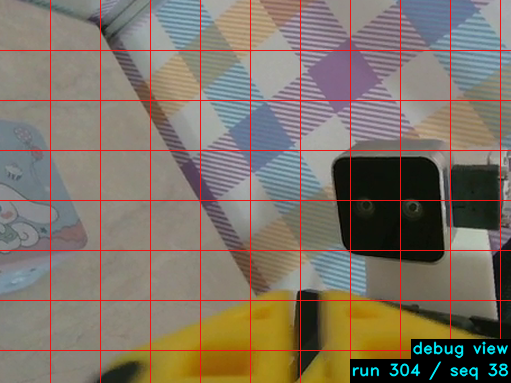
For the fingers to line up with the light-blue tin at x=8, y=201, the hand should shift 8.9 inches left.
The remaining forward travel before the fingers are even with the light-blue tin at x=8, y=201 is 8.4 inches.
